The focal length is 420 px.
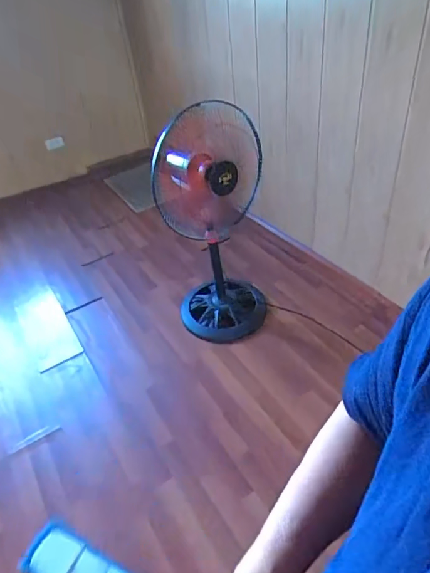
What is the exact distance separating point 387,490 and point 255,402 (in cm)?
138.1

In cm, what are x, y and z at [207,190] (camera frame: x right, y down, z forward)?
(-2.7, -33.3, 145.9)

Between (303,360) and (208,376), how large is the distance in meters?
0.384

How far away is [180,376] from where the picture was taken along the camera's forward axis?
5.470ft

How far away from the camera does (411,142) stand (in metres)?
1.327

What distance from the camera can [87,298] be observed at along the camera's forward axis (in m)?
2.074

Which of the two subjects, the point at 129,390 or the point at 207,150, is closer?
the point at 207,150

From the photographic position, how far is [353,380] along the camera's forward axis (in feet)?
1.268

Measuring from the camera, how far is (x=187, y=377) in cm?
166.1

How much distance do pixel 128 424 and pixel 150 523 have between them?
351 mm

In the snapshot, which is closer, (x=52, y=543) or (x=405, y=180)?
(x=52, y=543)

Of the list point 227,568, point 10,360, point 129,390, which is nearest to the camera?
point 227,568

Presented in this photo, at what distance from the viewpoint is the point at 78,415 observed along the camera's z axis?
1.551 metres

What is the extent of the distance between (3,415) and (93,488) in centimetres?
56.2

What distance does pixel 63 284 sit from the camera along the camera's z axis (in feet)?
7.114

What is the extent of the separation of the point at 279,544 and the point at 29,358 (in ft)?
5.466

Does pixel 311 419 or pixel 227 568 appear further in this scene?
pixel 311 419

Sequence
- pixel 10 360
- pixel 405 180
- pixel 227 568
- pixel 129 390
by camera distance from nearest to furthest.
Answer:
1. pixel 227 568
2. pixel 405 180
3. pixel 129 390
4. pixel 10 360

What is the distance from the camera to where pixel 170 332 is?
1804 millimetres

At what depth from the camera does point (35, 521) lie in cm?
127.9

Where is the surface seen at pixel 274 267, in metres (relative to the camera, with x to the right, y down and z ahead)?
(0.272, -0.088, 1.939)

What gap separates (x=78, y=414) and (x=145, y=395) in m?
0.251

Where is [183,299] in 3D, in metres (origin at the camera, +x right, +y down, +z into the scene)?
(-0.139, 0.061, 1.895)
